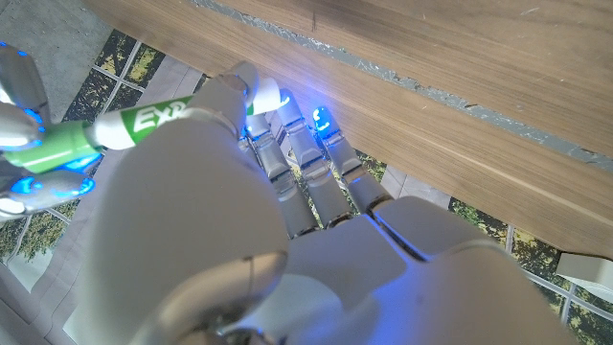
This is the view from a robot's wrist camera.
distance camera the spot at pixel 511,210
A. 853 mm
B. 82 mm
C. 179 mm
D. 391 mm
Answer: D
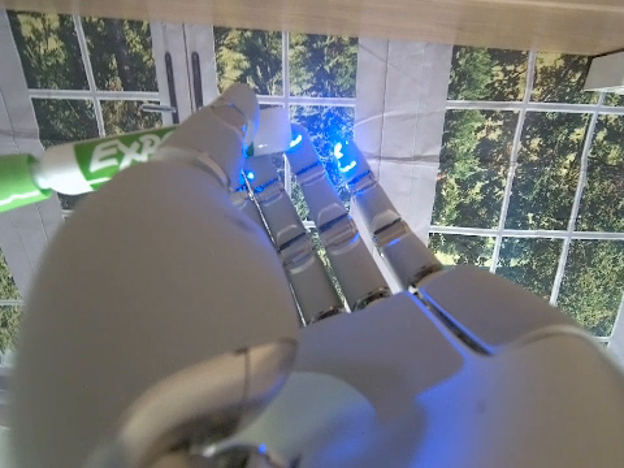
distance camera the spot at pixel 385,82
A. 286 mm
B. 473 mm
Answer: B
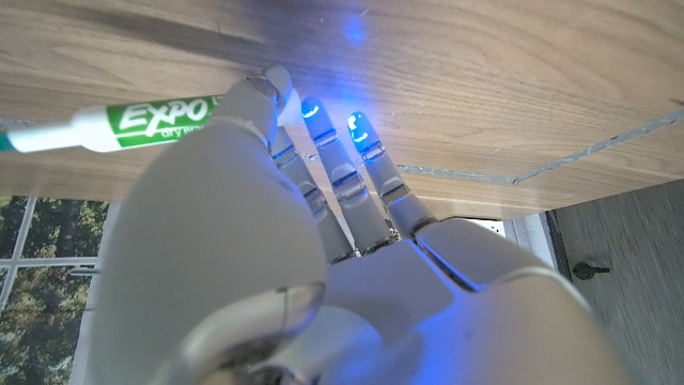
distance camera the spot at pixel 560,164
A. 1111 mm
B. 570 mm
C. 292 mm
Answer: C
